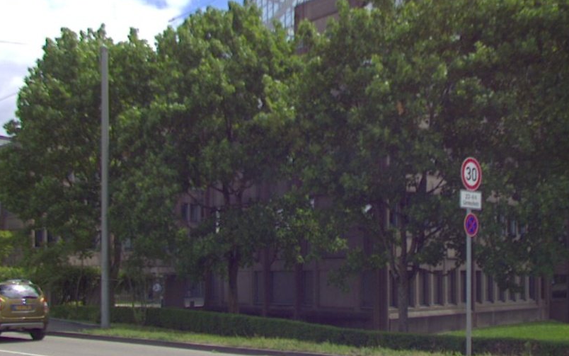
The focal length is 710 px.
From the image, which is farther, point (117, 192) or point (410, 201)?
point (117, 192)

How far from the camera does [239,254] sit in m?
25.8

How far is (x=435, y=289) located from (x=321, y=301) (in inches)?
224

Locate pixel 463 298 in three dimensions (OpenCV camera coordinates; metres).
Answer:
(9.31, 6.03, 35.83)

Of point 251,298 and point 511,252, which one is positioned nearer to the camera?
point 511,252

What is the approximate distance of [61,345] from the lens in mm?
18244

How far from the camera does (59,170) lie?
29748mm

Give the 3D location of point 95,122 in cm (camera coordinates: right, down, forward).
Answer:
(-769, -212, 2973)

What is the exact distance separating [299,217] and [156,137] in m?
5.86

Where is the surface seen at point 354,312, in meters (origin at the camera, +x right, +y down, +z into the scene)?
(3.27, 5.99, 31.93)

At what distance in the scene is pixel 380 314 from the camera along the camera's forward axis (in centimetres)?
3088

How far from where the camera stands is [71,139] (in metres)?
28.9

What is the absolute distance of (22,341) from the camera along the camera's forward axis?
19.8 meters

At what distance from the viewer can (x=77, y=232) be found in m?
28.9

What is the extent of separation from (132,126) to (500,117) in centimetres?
1274

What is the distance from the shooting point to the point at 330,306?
33264 millimetres

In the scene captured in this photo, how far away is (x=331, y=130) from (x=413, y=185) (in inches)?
156

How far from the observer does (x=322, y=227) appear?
80.0 feet

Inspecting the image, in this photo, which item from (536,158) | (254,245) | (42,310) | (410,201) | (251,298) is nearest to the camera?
(42,310)

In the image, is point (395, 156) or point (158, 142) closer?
point (395, 156)

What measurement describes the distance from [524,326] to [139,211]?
23300mm

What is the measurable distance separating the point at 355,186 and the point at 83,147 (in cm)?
1522

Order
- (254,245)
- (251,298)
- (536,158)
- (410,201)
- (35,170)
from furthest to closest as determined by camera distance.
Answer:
(251,298) > (35,170) > (254,245) > (410,201) > (536,158)
